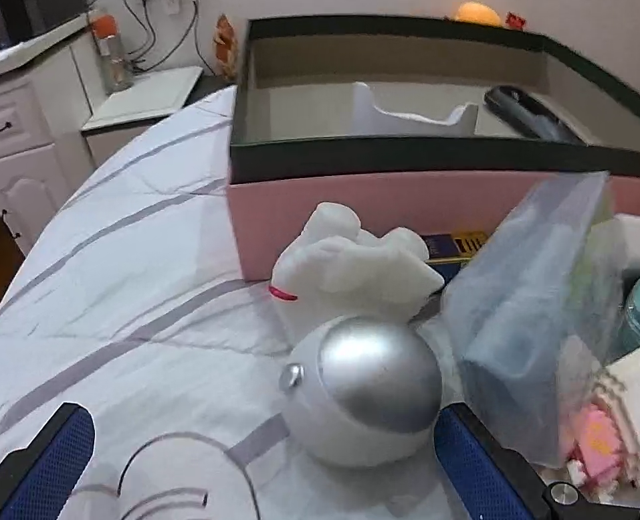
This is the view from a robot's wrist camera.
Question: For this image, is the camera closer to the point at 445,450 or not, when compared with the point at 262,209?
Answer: Yes

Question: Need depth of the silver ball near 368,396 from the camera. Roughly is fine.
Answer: 9 cm

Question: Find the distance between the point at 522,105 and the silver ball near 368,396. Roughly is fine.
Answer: 26 cm

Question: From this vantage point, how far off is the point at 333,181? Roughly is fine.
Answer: 14 cm

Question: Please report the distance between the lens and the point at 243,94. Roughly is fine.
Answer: 18 cm

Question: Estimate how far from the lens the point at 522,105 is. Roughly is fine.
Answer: 26 cm

